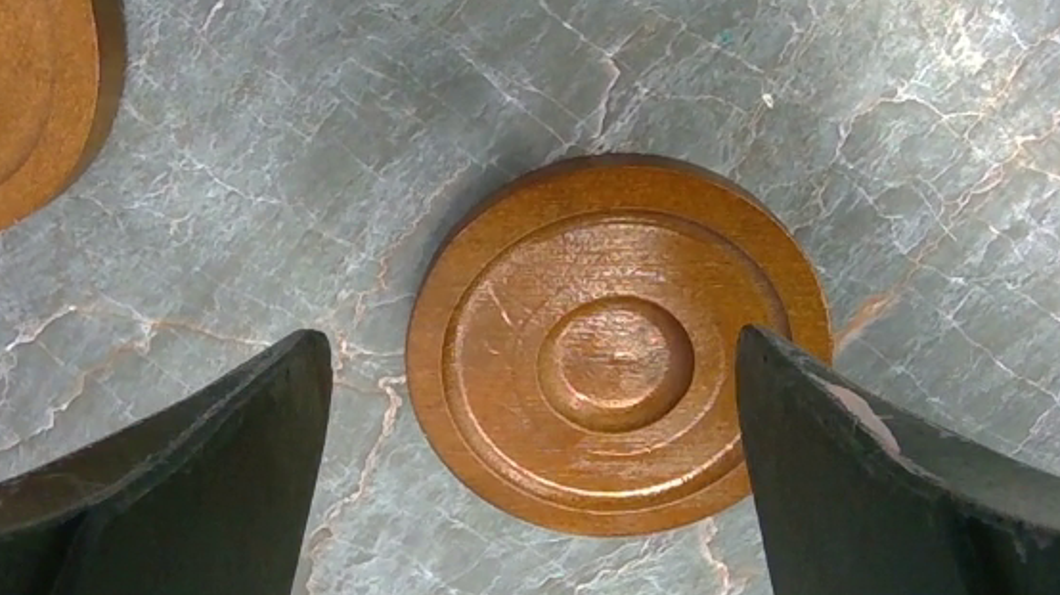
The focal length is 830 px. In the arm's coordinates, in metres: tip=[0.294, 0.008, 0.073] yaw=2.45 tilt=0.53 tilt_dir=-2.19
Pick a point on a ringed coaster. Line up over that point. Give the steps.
Ringed coaster: at (601, 278)
Going straight down, the gripper lands at: (538, 244)
Gap right in the picture ≈ 0.015 m
Gap up in the picture ≈ -0.009 m
Picture right, in the arm's axes = (cos(yaw), sin(yaw)) = (cos(2.45), sin(2.45)) = (-0.770, 0.638)
Picture up, in the arm's axes = (-sin(yaw), cos(yaw)) = (-0.638, -0.770)
Move = gap right * picture right + gap up * picture up = 0.015 * (-0.770, 0.638) + (-0.009) * (-0.638, -0.770) = (-0.006, 0.017) m
Target = tip + move = (0.294, 0.008) + (-0.006, 0.017) = (0.288, 0.025) m
Distance to move = sqrt((-0.006)^2 + 0.017^2) = 0.018 m
Lined up before moving (within 0.02 m)? 0.018 < 0.02, so yes
